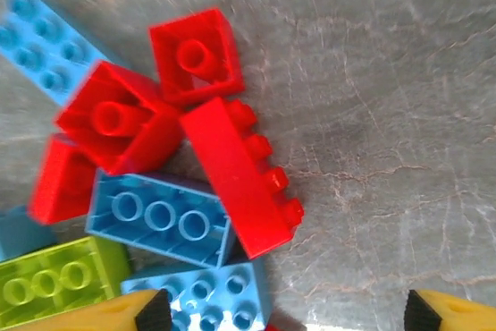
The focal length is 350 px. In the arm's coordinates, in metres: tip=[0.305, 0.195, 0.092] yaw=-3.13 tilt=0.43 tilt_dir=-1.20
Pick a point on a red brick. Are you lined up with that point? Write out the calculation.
Red brick: pixel (240, 177)
Going straight down, the gripper lands at: (312, 239)
Offset right in the picture ≈ -0.026 m
Offset up in the picture ≈ 0.031 m
Picture right, in the arm's axes = (cos(yaw), sin(yaw)) = (cos(-3.13), sin(-3.13)) = (-1.000, -0.012)
Picture up, in the arm's axes = (-sin(yaw), cos(yaw)) = (0.012, -1.000)
Move = offset right × picture right + offset up × picture up = -0.026 × (-1.000, -0.012) + 0.031 × (0.012, -1.000) = (0.026, -0.031) m
New position = tip + move = (0.305, 0.195) + (0.026, -0.031) = (0.331, 0.164) m
Length of the move = √(0.026² + (-0.031)²) = 0.040 m
Lined up (within 0.02 m)? 0.040 ≥ 0.02, so no
